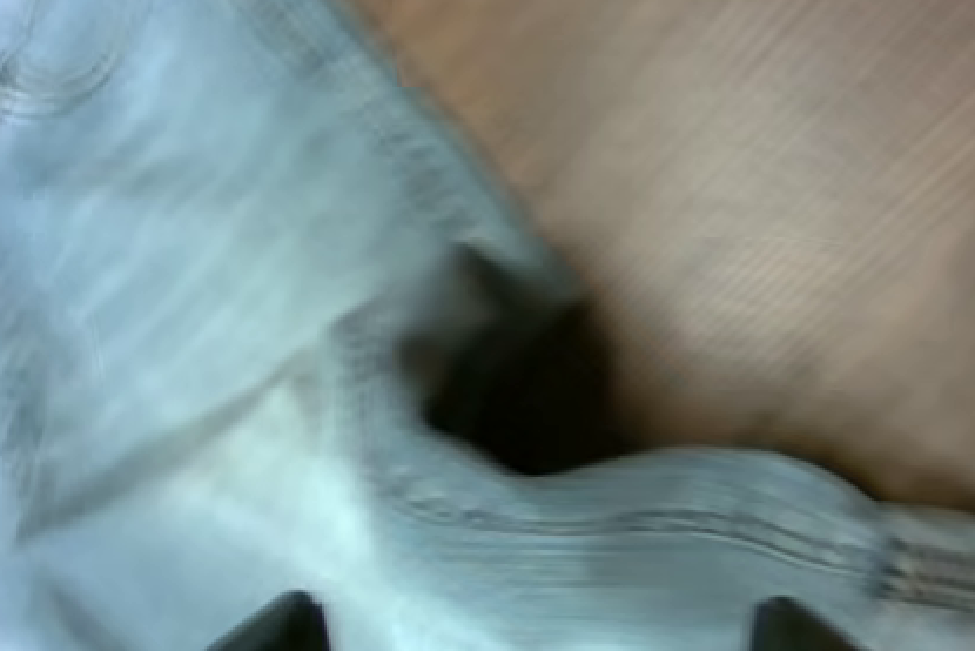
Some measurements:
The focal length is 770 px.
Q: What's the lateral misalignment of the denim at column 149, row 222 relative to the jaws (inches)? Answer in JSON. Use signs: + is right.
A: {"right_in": -5.8}
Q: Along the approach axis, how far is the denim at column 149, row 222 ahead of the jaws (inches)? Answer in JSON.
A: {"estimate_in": 8.1}
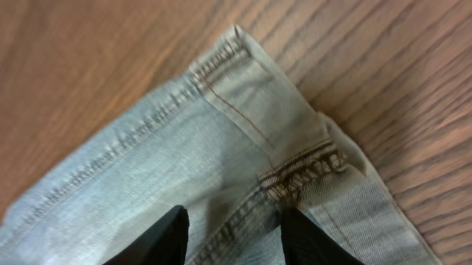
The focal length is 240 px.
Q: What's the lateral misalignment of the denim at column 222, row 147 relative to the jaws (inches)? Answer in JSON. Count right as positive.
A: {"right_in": -0.3}
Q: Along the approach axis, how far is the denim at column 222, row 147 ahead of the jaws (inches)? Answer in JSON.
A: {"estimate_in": 2.1}
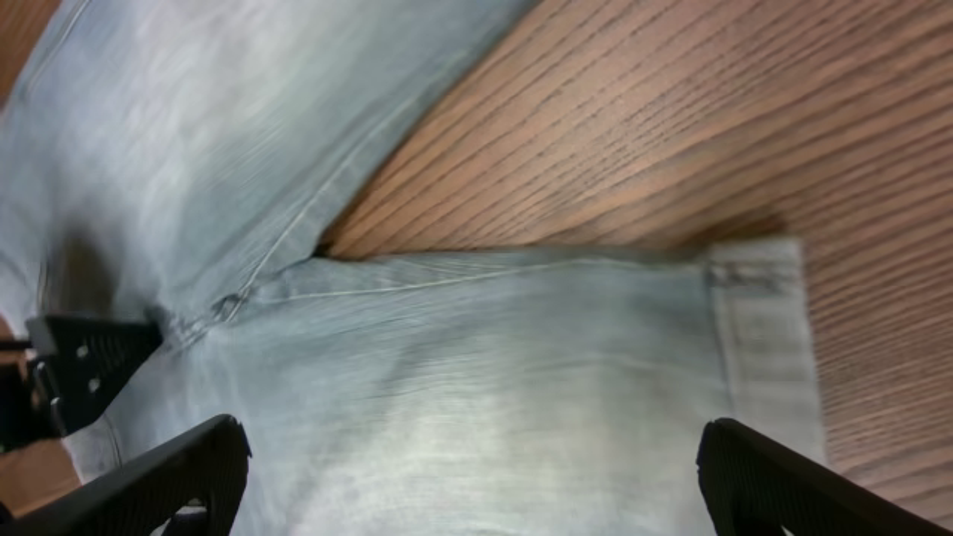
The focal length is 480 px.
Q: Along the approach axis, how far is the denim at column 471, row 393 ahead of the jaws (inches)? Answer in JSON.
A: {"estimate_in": 5.8}
